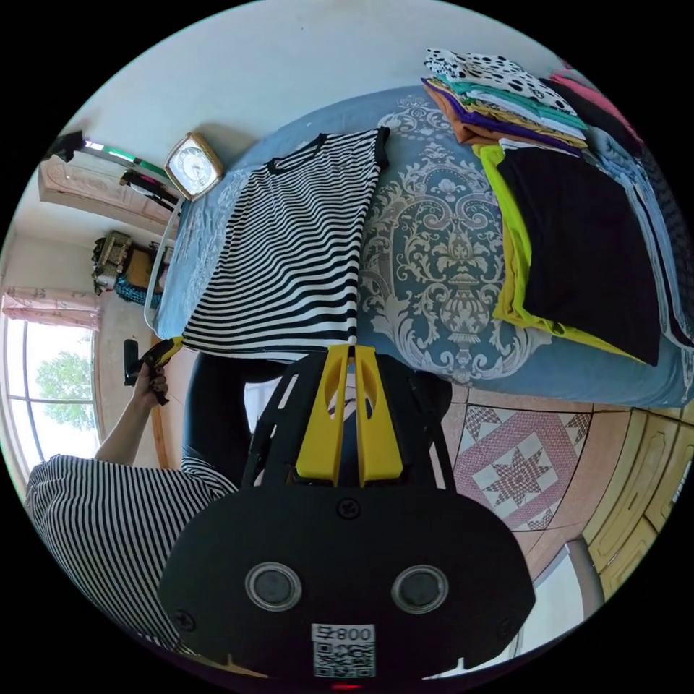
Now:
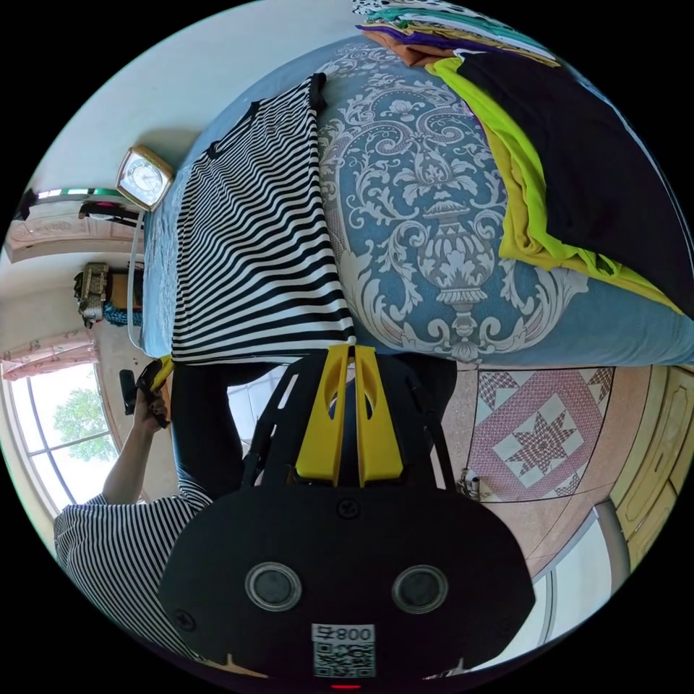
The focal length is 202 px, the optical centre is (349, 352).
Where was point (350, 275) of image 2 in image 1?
[393, 312]
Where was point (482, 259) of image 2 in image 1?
[481, 316]
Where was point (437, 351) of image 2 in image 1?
[443, 372]
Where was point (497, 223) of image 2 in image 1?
[495, 294]
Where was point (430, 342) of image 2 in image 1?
[440, 365]
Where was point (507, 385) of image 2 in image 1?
[490, 420]
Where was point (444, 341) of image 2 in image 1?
[449, 366]
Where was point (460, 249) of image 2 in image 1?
[468, 308]
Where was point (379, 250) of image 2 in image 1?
[415, 299]
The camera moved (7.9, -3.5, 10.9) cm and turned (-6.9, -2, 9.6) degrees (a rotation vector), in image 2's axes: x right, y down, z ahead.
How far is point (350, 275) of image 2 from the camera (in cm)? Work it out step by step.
Match in image 1: (393, 312)
Lens distortion: small
With the camera's turn undone = (393, 312) rotated by (6.9, 2, -9.6) degrees = (392, 278)
Parallax in x = 392 - 350 = 42 px
Pixels from centre = 392 - 349 = 43 px
Depth = (focal length * move right - pixels from centre * move ahead) / parallax = (202 * 7.9 - 43 * 10.9) / 42 = (1595.8 - 468.7) / 42 = 1127.1 / 42 = 26.8 cm
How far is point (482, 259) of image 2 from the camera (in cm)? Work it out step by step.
Match in image 1: (481, 316)
Lens distortion: too large to triangulate
Estimated depth: about 19.1 cm
